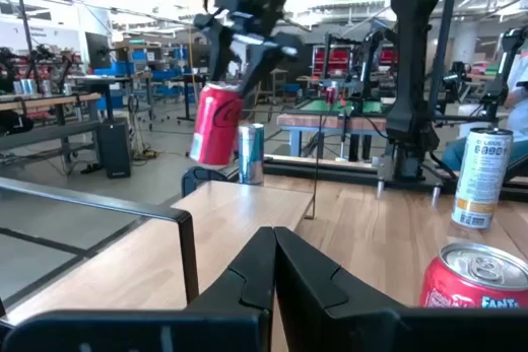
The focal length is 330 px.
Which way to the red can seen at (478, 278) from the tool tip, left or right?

right

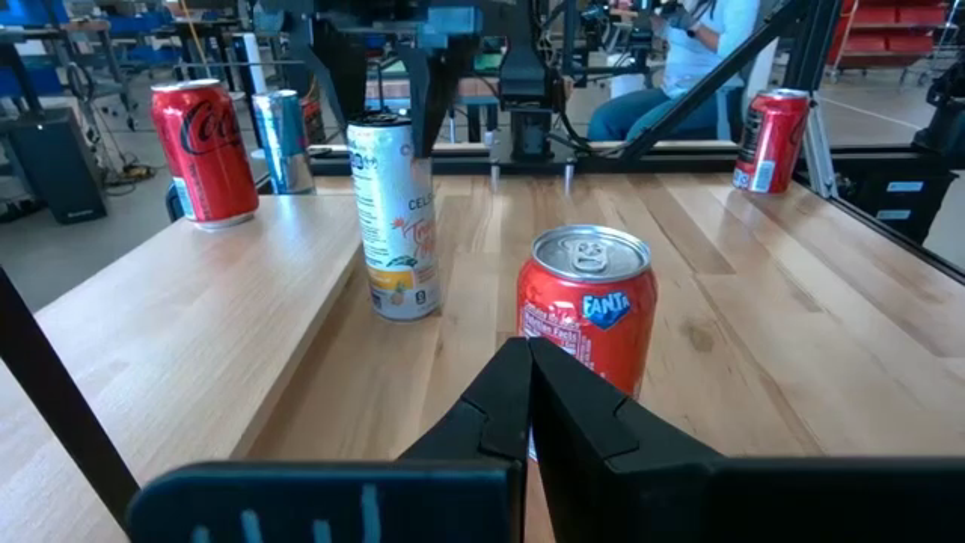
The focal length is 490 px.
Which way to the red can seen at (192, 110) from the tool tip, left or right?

left

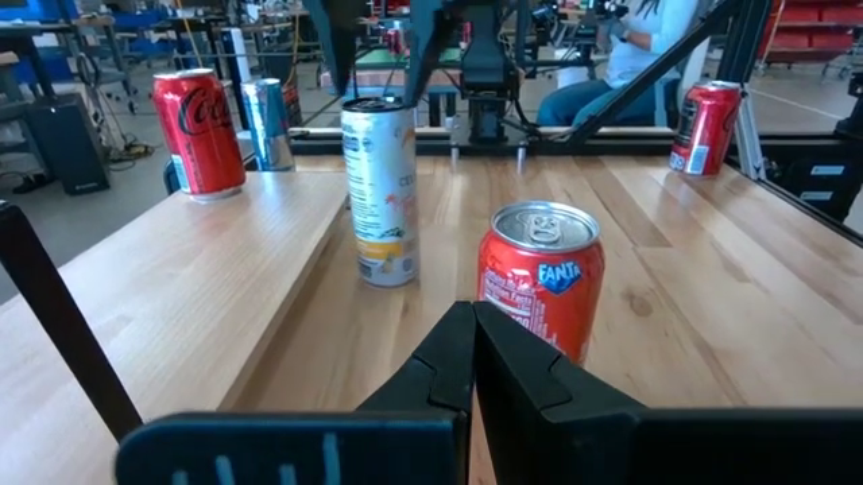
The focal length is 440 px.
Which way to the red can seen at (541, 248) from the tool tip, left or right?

right

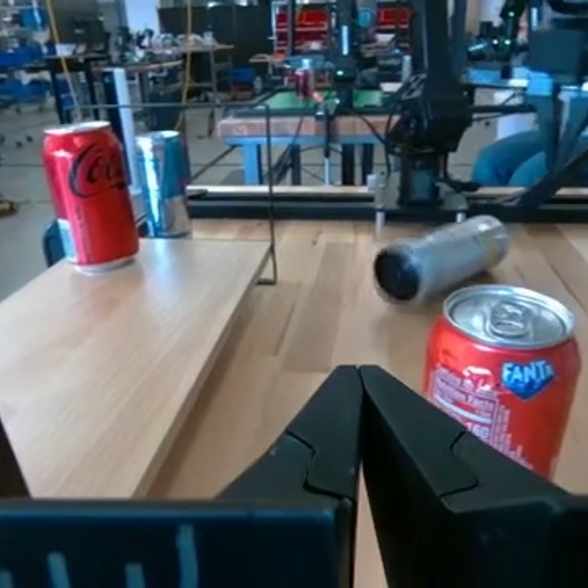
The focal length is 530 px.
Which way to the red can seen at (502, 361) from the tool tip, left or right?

right

